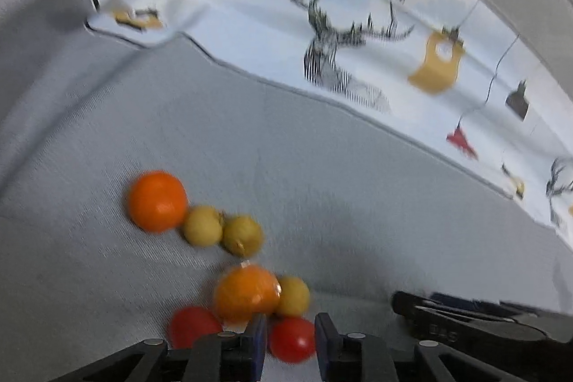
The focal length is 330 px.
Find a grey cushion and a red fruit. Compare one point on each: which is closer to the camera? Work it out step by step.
Grey cushion: at (301, 191), depth ≈ 27.5 cm
Red fruit: at (291, 340), depth ≈ 19.7 cm
Depths: 19.7 < 27.5
Closer: red fruit
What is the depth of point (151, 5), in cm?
29.7
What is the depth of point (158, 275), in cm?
19.4
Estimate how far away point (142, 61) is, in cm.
23.3
